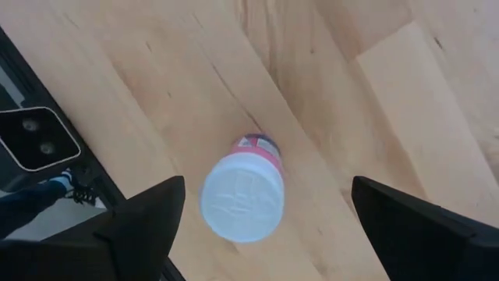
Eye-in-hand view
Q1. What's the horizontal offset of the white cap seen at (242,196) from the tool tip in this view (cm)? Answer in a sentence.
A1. For the fingers to line up with the white cap seen at (242,196), the hand should shift 1.2 cm to the left.

